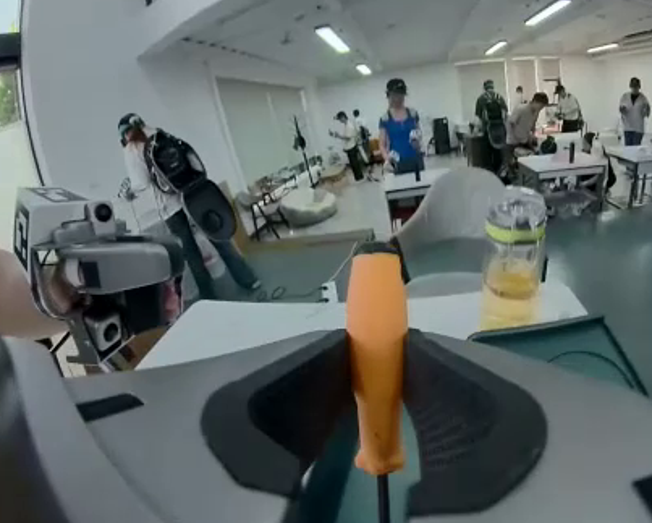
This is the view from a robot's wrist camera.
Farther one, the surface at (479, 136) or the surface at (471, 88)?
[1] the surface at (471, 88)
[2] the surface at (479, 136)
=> 1
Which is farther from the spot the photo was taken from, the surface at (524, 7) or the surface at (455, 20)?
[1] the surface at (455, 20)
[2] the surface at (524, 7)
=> 1
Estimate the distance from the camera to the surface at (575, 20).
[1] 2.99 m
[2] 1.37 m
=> 2
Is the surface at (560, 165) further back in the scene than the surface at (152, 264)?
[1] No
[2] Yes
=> 2
